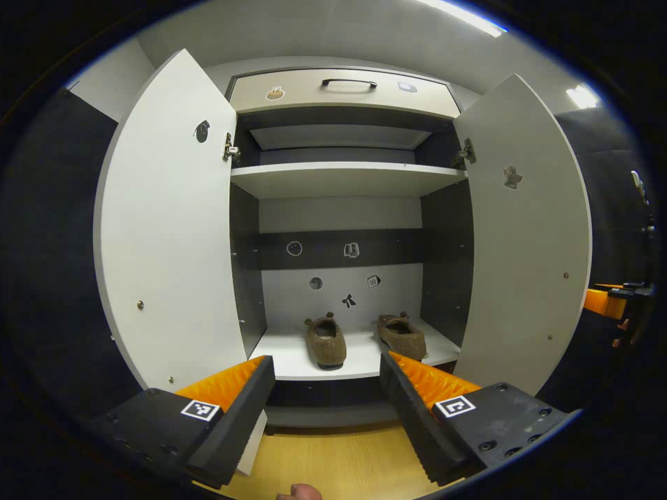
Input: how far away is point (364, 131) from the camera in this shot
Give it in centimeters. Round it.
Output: 51 cm or so.
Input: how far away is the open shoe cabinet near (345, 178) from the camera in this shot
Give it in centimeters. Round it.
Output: 46 cm or so.
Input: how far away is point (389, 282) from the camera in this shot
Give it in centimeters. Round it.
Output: 68 cm or so.
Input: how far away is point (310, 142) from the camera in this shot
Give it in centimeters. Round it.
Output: 58 cm or so.
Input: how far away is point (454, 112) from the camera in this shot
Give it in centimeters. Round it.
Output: 37 cm or so.
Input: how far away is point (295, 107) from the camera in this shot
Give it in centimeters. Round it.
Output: 37 cm or so.
